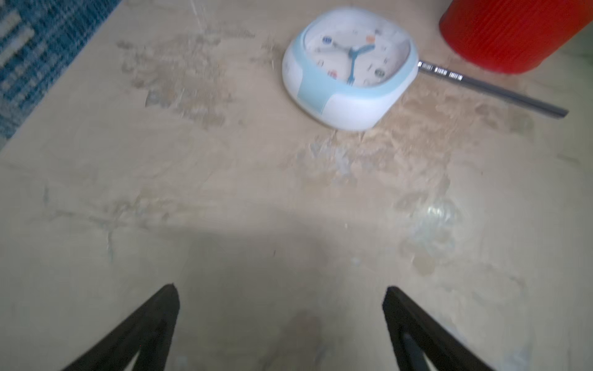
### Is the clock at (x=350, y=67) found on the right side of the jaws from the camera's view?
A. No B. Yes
B.

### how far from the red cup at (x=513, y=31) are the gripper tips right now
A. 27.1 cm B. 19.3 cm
A.

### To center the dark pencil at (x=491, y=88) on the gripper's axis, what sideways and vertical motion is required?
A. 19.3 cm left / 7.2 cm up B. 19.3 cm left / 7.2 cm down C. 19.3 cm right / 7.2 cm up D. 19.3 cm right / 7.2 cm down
C.

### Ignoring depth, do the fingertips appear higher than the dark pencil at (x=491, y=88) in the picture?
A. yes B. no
B.

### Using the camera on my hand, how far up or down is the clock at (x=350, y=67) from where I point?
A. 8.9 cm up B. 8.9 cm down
A.

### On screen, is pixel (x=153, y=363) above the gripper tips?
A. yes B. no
B.

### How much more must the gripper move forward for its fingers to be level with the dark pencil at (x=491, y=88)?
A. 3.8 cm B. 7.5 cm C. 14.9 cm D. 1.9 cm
C.

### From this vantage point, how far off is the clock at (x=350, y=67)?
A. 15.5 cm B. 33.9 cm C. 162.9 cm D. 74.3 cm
A.

